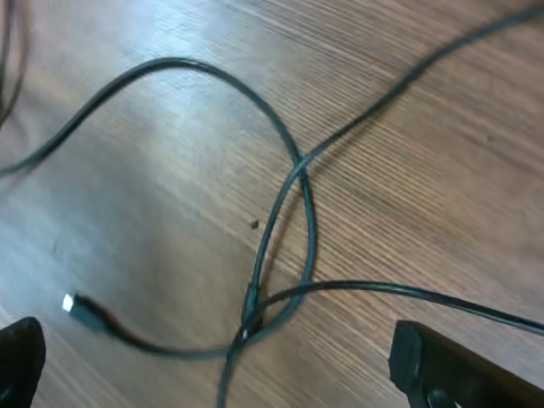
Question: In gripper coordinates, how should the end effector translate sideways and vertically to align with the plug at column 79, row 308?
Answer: left by 88mm; down by 80mm

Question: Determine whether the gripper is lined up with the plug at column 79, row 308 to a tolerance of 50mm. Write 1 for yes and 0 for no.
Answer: 0

